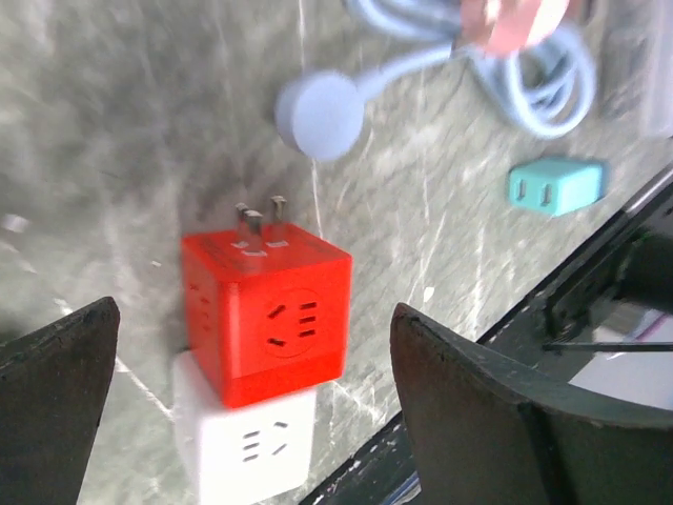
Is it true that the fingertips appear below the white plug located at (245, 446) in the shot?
No.
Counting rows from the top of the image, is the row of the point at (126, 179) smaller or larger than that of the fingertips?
The row number is smaller for the point at (126, 179).
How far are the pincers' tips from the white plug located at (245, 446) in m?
0.080 m, roughly.
